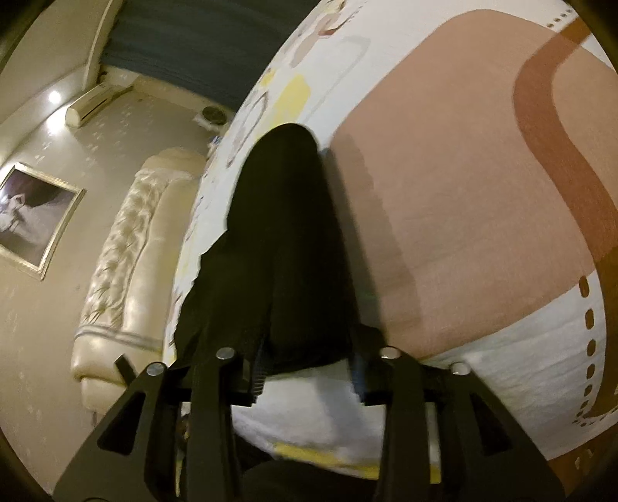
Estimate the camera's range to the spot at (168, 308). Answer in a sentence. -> Seen from the camera, the spot at (168, 308) lies at a depth of 1.093 meters.
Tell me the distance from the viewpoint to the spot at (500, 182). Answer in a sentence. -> The estimated depth of the spot at (500, 182) from the camera is 0.064 meters.
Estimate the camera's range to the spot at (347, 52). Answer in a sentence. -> The camera is separated from the spot at (347, 52) by 0.203 meters.
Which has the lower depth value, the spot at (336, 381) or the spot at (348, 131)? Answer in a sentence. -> Between the spot at (336, 381) and the spot at (348, 131), the one closer to the camera is the spot at (336, 381).
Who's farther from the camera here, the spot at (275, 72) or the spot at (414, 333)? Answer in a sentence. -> Looking at the spot at (275, 72) and the spot at (414, 333), the one further back is the spot at (275, 72).
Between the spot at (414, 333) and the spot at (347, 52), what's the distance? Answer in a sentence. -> The distance of the spot at (414, 333) from the spot at (347, 52) is about 0.285 meters.
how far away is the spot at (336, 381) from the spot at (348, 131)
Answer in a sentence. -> Measured point to point, the spot at (348, 131) and the spot at (336, 381) are 0.158 meters apart.
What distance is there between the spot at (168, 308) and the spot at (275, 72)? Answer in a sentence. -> Measured in 3D, the distance from the spot at (168, 308) to the spot at (275, 72) is 1.198 meters.
